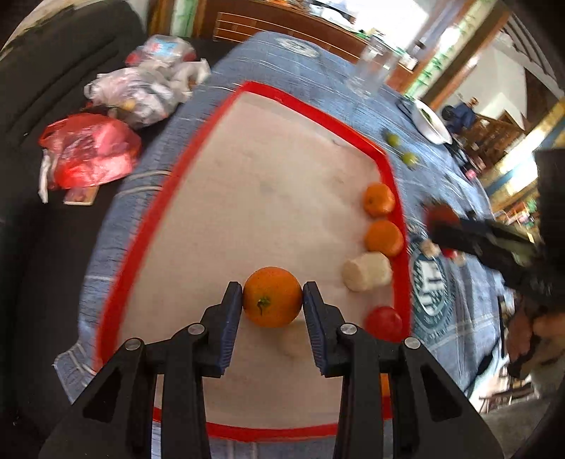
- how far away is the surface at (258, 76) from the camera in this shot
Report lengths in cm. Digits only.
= 27.0
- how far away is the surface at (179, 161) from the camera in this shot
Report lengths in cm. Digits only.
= 12.7
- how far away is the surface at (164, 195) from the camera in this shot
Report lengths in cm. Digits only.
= 12.2
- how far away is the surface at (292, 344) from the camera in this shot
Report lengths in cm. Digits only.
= 13.2
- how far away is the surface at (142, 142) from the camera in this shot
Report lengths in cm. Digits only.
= 51.3
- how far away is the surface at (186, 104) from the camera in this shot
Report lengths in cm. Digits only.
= 19.7
